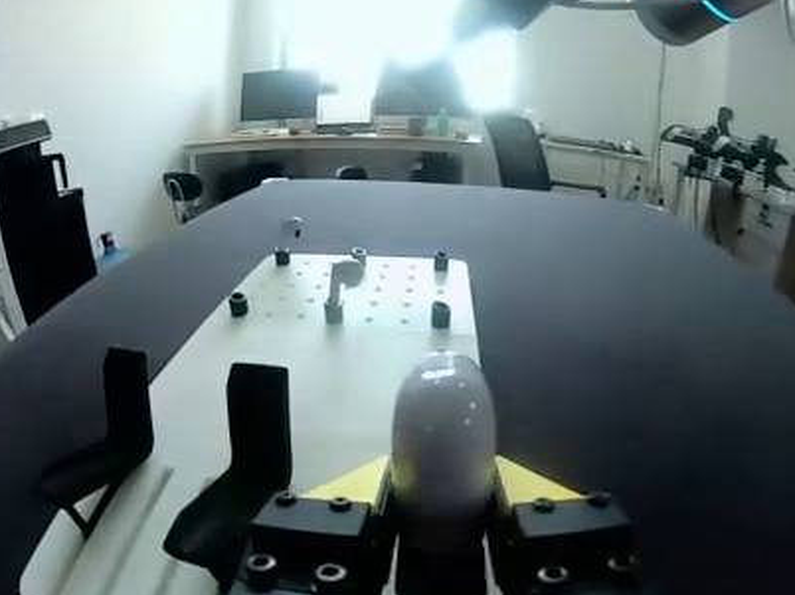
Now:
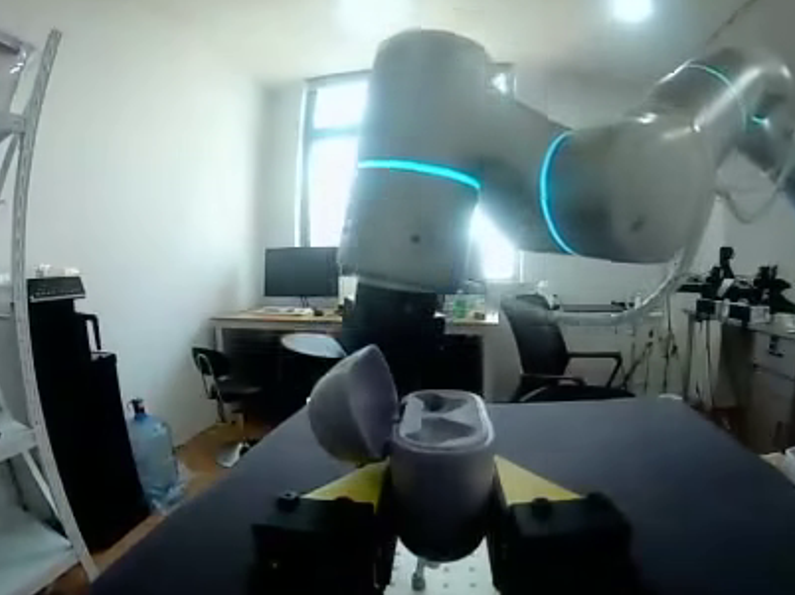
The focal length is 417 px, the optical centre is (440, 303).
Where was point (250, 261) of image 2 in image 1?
[226, 88]
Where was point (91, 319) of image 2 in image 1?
[58, 158]
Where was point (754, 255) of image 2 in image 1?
[754, 124]
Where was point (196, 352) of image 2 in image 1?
[167, 178]
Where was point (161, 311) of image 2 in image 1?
[131, 143]
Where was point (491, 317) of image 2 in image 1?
[474, 137]
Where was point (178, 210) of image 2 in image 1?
[151, 41]
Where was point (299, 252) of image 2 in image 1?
[277, 74]
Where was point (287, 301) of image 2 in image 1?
[264, 123]
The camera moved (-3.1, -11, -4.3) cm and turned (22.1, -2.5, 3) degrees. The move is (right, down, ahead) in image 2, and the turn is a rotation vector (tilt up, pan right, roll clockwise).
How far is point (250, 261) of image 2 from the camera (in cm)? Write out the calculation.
In image 1: (226, 88)
Lens distortion: too large to triangulate
Estimated depth ≈ 270.9 cm
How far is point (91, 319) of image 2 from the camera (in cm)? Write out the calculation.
In image 1: (58, 158)
Lens distortion: too large to triangulate
Estimated depth ≈ 117.8 cm
